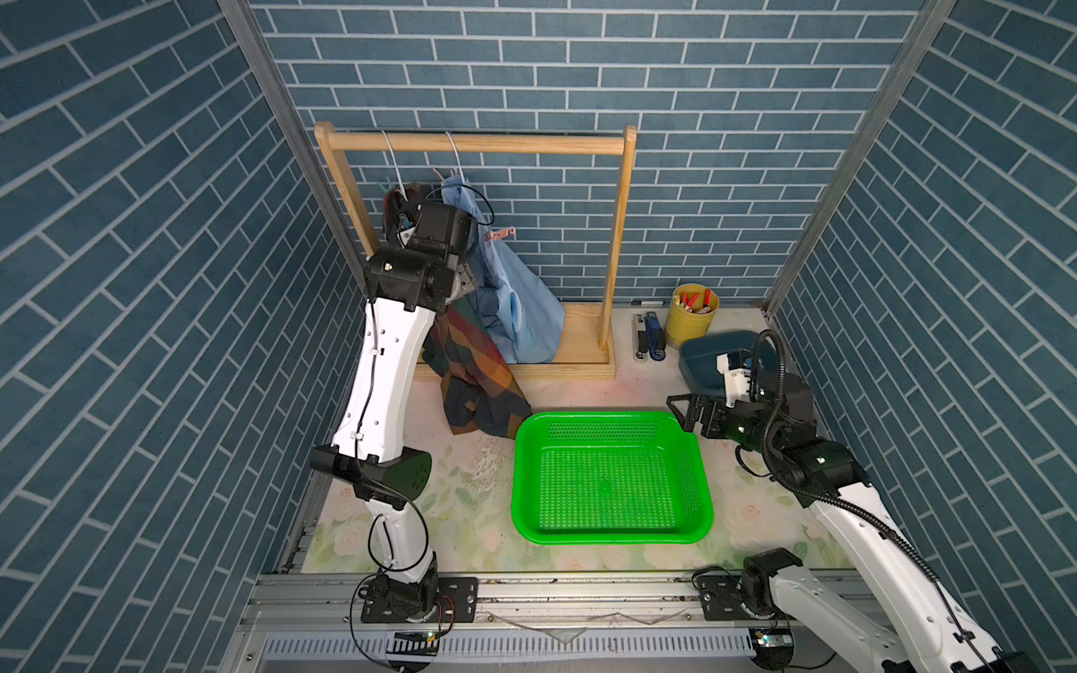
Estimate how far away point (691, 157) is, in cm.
92.6
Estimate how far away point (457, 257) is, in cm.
54.0
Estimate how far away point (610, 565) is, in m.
0.795
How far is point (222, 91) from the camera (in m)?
0.696
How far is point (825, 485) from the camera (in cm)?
49.5
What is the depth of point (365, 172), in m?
0.952
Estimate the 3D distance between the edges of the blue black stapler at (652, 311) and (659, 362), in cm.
14.9
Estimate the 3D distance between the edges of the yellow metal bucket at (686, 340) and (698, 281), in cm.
16.2
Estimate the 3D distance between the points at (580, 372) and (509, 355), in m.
0.187
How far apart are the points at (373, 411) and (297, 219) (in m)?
0.672
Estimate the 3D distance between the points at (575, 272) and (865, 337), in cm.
70.3
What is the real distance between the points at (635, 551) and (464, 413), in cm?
45.3
